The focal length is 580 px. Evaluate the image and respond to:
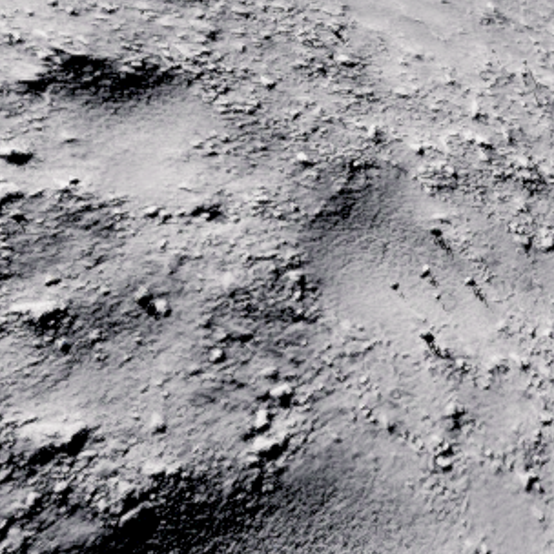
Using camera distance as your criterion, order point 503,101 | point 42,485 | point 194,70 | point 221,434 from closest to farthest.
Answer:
1. point 42,485
2. point 221,434
3. point 194,70
4. point 503,101

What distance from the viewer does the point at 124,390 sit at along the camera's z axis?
5.74 feet

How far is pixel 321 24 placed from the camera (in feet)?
11.8

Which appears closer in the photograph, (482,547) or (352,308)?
(482,547)

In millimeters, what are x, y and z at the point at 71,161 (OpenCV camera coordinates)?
(-754, -407, 2283)

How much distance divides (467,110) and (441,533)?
264 cm

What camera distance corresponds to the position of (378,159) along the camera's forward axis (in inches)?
117

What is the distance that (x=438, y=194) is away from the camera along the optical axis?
296 cm

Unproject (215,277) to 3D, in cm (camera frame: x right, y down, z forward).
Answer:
(-22, 2, 215)

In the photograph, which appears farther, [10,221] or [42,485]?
[10,221]

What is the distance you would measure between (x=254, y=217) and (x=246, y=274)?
304mm

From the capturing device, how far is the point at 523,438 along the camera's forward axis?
7.10 ft

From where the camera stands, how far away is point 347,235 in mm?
2537

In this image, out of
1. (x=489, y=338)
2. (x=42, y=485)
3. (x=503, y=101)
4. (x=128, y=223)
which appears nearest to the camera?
(x=42, y=485)

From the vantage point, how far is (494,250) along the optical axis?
286 cm

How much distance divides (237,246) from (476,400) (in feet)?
3.60

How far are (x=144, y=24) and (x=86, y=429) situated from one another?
2.07 m

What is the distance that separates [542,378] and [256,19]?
2.35 m

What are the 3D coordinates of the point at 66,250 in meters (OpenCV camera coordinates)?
(-0.70, -0.07, 2.02)

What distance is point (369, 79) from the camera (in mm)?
3411

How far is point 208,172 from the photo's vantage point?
2498 millimetres

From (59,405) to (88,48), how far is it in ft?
5.59
